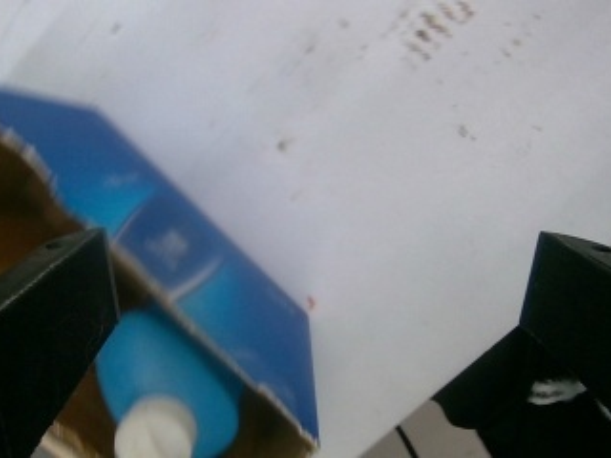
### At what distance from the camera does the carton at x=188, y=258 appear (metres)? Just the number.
0.238

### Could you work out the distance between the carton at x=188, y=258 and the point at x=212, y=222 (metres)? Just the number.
0.103

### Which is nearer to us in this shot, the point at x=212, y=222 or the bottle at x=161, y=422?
bottle at x=161, y=422

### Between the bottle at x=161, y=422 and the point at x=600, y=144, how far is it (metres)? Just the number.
0.375

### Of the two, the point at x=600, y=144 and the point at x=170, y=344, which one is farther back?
point at x=600, y=144

